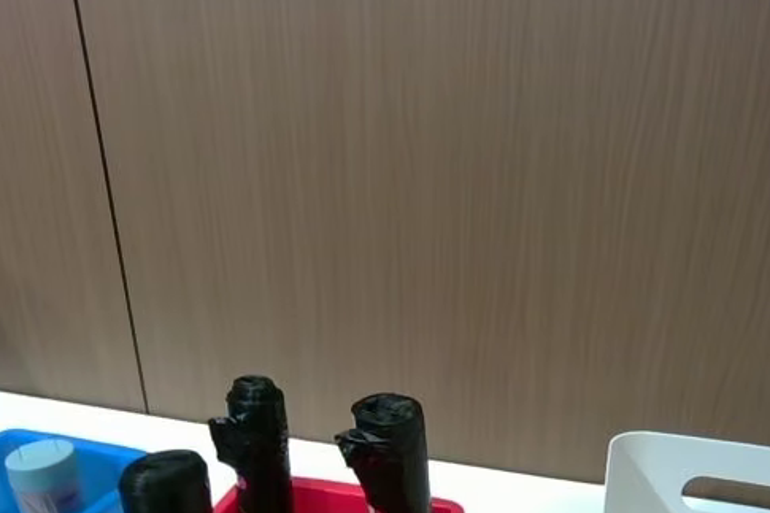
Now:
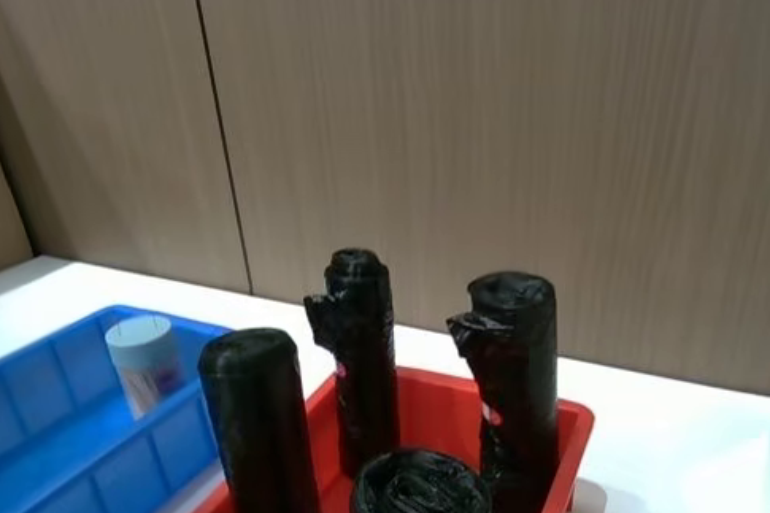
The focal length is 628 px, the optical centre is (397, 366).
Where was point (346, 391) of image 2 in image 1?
[247, 502]
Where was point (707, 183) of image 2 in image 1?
[542, 313]
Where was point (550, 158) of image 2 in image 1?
[417, 292]
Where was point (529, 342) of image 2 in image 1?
[403, 451]
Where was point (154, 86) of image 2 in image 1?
[56, 223]
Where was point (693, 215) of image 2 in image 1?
[534, 338]
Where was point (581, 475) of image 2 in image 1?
out of view
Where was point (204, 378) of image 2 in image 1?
[124, 497]
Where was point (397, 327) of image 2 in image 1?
[291, 442]
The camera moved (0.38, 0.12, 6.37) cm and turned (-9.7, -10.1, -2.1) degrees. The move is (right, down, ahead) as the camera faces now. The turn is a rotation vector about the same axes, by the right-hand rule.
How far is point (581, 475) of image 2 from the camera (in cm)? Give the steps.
Match in image 1: out of view, so can't triangulate
Depth by eye ≈ 44.1 cm
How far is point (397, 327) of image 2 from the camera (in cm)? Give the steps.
Match in image 1: (291, 442)
Lens distortion: small
Without the rotation = (291, 442) rotated by (9.7, 10.1, 2.1) degrees = (402, 333)
Parallax in y = 333 − 327 = 6 px, too small to triangulate
Depth by eye ≈ 64.4 cm
